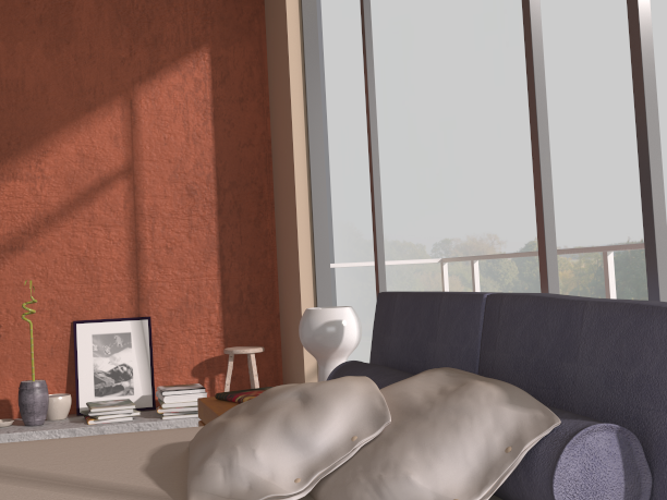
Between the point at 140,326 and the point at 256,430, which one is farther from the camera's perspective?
the point at 140,326

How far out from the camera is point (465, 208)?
22.6 metres

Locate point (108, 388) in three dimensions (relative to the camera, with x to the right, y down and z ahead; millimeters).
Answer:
(-1330, 817, 5685)

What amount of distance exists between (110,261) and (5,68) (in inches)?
52.0

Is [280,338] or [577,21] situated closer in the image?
[280,338]

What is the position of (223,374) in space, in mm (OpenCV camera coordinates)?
(-676, 764, 5956)

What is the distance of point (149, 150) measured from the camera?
5884mm

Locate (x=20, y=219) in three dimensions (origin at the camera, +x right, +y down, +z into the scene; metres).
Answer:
(-1.86, -0.18, 5.66)

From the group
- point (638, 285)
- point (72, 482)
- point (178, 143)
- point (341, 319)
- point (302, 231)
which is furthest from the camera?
point (638, 285)

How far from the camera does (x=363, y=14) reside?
463 centimetres

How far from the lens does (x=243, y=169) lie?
19.8 ft

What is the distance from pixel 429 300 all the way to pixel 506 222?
1983 cm

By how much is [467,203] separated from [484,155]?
3.85ft

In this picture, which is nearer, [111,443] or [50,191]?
[111,443]

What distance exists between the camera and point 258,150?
6.07 m

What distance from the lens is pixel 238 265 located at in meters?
6.00

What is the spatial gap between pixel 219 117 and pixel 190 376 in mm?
1617

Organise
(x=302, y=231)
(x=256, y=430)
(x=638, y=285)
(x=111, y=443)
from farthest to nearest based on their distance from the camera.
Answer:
(x=638, y=285), (x=302, y=231), (x=111, y=443), (x=256, y=430)

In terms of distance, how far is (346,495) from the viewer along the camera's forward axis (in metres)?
1.80

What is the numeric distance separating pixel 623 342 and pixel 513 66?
21.1m

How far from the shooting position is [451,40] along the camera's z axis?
74.6 feet

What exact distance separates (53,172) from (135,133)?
1.79 ft

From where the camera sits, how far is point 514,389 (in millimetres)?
1857
